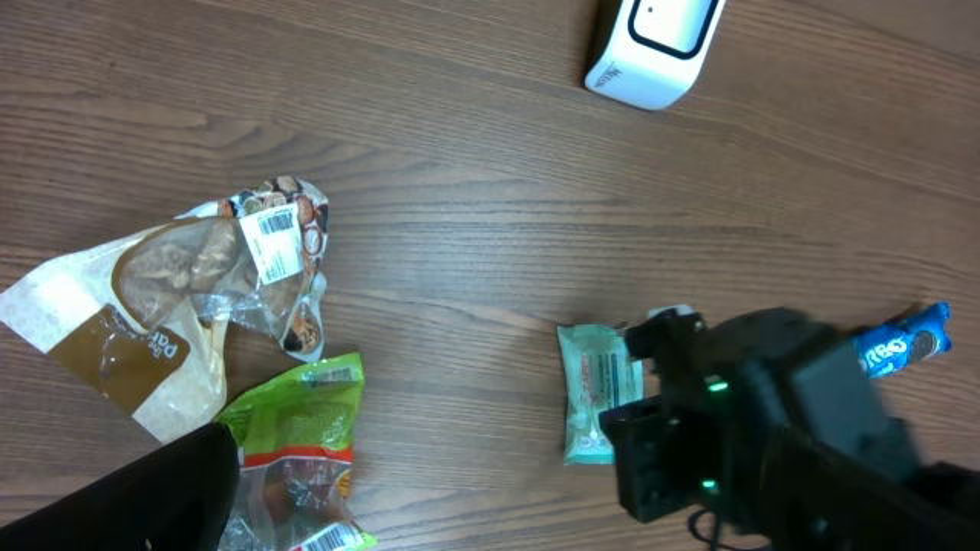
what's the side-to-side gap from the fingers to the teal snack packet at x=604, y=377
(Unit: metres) Right 0.102 m
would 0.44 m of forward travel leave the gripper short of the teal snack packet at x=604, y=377 No
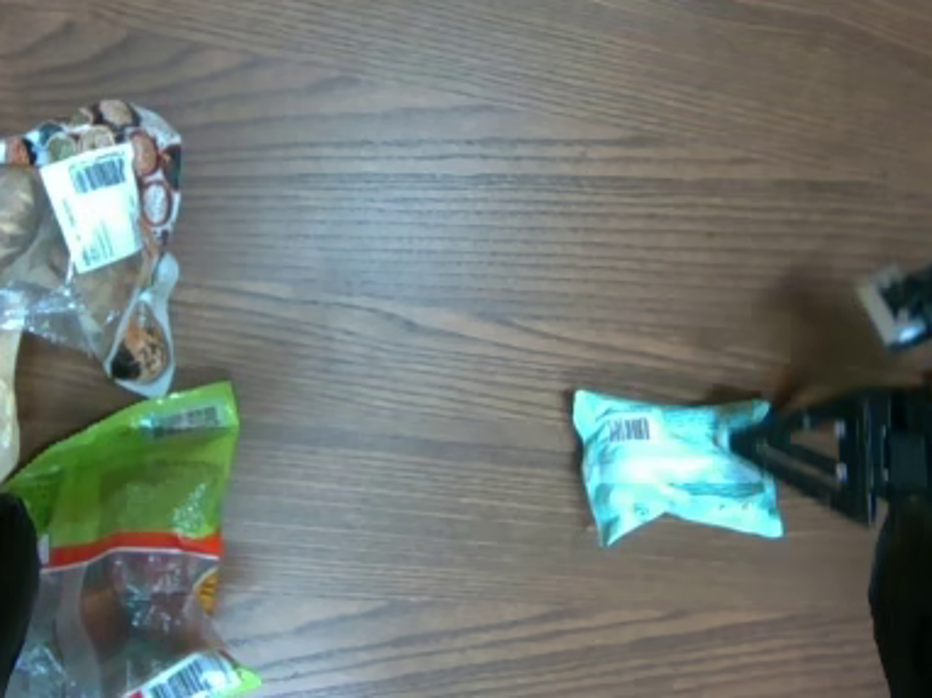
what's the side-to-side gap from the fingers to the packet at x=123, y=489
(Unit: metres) Left 0.150 m
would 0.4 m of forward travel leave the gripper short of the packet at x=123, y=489 No
